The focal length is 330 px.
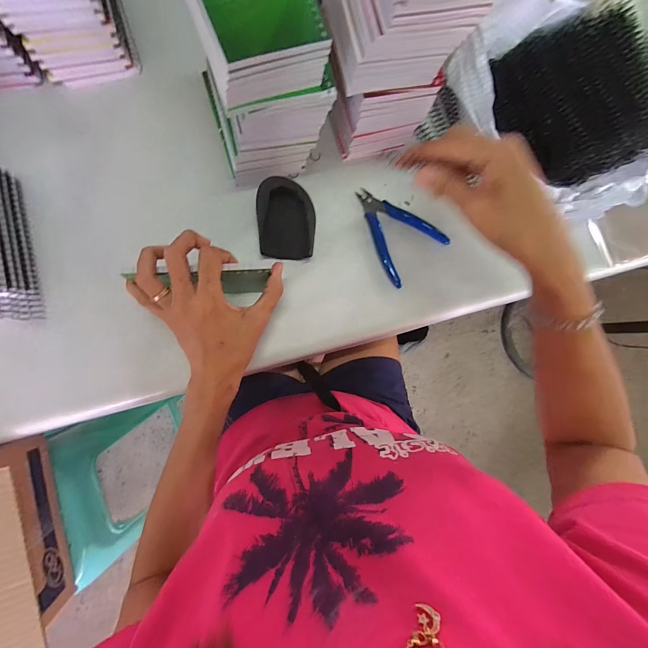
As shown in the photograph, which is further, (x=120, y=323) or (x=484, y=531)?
(x=120, y=323)

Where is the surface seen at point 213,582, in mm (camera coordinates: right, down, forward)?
(-69, 160, 200)

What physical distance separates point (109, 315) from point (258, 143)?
243mm

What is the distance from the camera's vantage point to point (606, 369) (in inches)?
11.18

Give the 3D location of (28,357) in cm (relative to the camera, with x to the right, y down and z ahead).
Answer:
(-30.7, 3.5, 33.4)

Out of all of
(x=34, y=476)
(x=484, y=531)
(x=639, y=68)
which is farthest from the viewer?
(x=34, y=476)

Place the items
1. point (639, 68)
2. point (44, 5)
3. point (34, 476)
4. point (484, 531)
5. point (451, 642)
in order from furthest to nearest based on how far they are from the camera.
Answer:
point (34, 476), point (639, 68), point (44, 5), point (484, 531), point (451, 642)

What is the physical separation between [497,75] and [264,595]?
55.6 centimetres

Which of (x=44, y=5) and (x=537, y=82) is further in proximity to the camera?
(x=537, y=82)

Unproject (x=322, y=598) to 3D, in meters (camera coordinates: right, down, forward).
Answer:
(-0.001, 0.150, 0.176)

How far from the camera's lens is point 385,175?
400mm

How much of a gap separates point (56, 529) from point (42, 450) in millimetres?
126

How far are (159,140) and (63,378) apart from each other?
0.28m

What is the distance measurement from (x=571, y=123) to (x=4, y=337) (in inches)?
25.76

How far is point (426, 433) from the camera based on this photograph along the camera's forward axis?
1.18 m

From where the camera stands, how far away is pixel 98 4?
0.996 ft

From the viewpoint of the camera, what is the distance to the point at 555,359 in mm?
306

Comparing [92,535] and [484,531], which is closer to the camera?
[484,531]

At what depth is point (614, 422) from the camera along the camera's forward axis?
0.30 metres

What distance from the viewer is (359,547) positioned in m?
0.20

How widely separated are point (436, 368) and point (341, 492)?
1049 mm

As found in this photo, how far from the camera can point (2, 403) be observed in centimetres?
33.0

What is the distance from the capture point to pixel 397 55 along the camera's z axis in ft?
0.86
